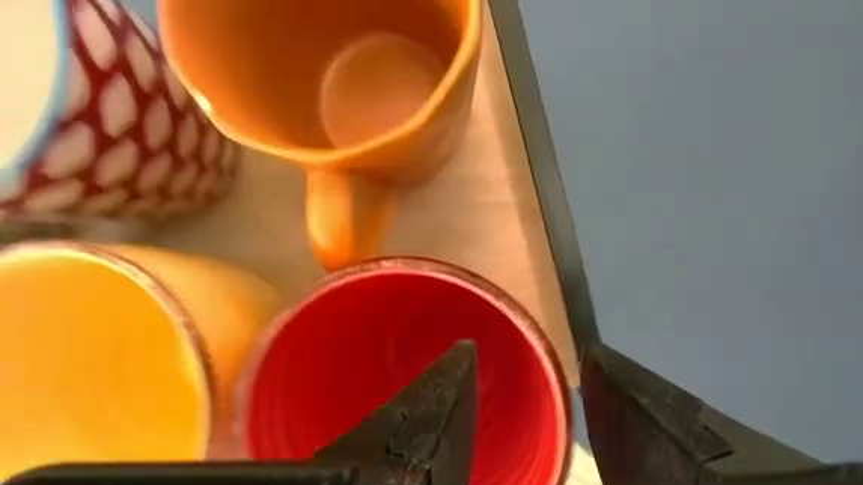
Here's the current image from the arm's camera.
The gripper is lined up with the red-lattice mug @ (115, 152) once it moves 0.120 m left and 0.041 m up.
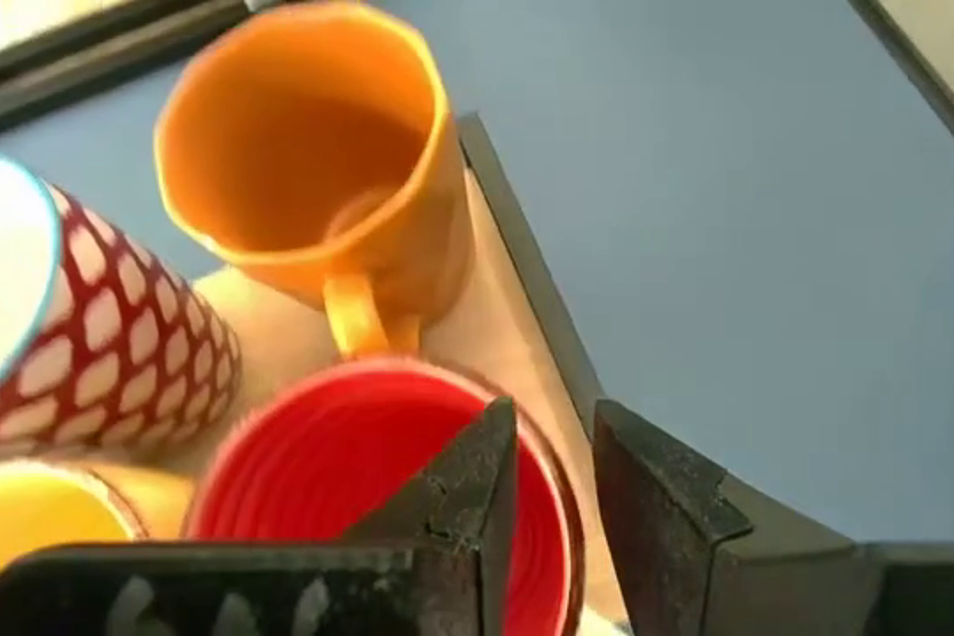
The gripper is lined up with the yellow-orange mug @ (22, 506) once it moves 0.126 m left and 0.033 m down.
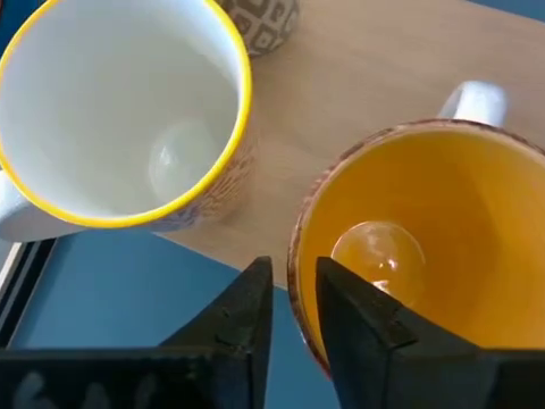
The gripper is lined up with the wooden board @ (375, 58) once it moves 0.056 m right and 0.064 m up.
